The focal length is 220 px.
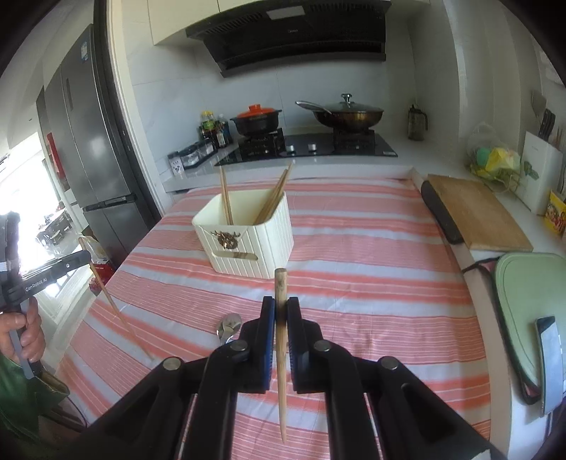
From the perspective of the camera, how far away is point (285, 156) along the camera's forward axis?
79.1 centimetres

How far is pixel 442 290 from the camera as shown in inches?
11.99

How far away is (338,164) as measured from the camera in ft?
2.20

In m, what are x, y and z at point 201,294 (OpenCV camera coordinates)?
(-0.154, 0.098, 0.403)

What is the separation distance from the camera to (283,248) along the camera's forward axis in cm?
40.3

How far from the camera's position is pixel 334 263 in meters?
0.40

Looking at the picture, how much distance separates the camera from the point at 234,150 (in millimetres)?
1014

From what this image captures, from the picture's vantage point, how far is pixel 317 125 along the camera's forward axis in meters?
1.09

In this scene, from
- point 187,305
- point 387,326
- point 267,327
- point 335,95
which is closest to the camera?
point 267,327

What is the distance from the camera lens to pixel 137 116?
64.6 centimetres

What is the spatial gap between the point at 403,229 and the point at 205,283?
454mm

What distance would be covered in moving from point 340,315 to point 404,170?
0.56 metres

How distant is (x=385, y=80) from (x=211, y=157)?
3.399ft

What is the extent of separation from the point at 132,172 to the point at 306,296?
2.993 feet

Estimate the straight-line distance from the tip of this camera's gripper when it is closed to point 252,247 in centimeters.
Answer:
23.8

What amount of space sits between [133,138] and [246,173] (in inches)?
20.46

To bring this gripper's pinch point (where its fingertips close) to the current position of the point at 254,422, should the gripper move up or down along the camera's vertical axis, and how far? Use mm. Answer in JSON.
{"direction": "down", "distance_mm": 194}

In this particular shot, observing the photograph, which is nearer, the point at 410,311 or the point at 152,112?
the point at 410,311

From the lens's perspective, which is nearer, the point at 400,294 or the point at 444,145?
the point at 400,294

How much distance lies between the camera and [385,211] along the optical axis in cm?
51.1

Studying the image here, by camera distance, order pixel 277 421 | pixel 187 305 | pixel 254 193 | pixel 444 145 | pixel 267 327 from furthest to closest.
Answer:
pixel 444 145
pixel 254 193
pixel 187 305
pixel 277 421
pixel 267 327

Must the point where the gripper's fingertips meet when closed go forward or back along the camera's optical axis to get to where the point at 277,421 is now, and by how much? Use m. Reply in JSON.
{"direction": "forward", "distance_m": 0.081}

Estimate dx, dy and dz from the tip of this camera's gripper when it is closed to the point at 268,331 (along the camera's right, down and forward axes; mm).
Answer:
(-5, -1, -45)

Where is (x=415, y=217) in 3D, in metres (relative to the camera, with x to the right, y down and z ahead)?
(0.348, -0.070, 0.474)

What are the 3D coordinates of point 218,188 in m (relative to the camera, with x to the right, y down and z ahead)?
(-0.230, -0.214, 0.790)

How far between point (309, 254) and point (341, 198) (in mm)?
242

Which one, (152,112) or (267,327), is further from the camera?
(152,112)
